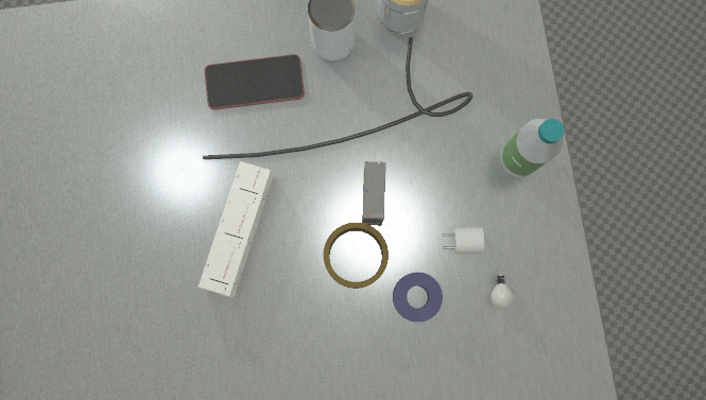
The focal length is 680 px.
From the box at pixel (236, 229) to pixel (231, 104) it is 0.197 m.
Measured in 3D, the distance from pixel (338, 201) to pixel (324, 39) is 0.235 m.
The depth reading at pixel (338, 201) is 1.019 m.
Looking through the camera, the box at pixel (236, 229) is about 0.970 m away.
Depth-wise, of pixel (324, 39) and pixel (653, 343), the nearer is pixel (324, 39).
